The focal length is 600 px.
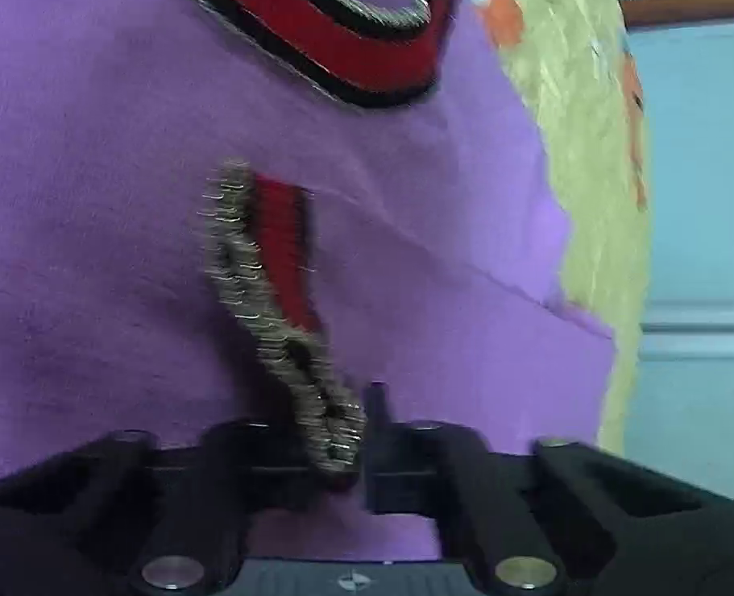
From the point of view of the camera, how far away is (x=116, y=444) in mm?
89

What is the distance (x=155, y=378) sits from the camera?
0.108 meters

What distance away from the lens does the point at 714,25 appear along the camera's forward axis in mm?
1126

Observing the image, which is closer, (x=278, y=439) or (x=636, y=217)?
(x=278, y=439)

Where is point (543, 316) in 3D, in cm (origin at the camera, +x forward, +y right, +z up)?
(27.5, 8.3, -1.0)

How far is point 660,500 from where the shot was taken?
76 mm

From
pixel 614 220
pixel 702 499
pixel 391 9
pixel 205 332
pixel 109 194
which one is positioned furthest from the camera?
pixel 614 220

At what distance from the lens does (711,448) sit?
2.394ft

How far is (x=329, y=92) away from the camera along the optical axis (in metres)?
0.144

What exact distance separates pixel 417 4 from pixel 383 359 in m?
0.109

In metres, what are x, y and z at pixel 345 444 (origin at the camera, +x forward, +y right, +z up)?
(0.108, -0.004, -0.027)

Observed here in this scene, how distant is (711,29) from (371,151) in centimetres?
138.2

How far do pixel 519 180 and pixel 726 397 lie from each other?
2.308 feet

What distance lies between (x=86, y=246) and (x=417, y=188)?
0.113 m

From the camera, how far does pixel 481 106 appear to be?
0.224 metres

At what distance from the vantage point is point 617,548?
0.208ft

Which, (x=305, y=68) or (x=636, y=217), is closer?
(x=305, y=68)

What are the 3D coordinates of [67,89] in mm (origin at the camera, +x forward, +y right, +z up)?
(87, -50, 34)

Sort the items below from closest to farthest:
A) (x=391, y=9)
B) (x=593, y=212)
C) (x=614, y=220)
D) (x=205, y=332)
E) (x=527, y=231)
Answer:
(x=205, y=332), (x=391, y=9), (x=527, y=231), (x=593, y=212), (x=614, y=220)

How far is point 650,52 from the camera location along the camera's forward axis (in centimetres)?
119.0

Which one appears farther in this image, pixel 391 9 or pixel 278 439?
pixel 391 9

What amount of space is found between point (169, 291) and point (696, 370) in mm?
874

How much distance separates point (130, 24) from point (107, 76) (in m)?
0.012
